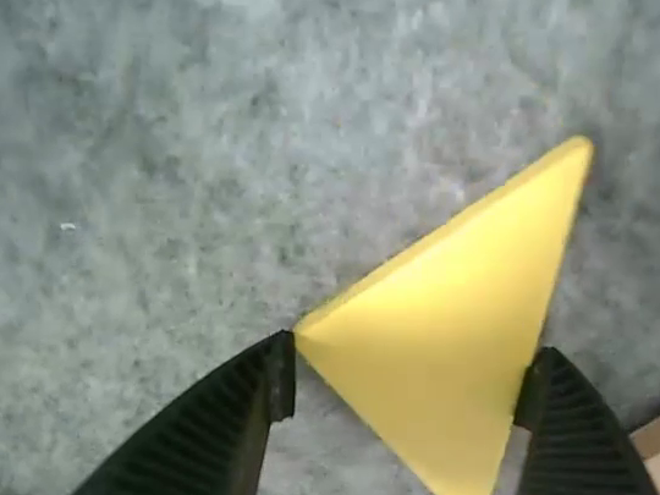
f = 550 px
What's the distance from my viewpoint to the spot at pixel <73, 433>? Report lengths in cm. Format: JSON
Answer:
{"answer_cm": 13.4}
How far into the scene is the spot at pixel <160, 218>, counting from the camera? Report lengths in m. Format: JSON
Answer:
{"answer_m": 0.113}
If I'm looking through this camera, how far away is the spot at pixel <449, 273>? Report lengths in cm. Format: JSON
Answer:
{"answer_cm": 10.8}
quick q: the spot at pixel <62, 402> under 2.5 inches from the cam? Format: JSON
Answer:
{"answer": false}
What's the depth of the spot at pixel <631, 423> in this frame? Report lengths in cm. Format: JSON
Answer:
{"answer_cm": 13.2}
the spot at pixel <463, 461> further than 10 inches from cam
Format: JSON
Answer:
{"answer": false}
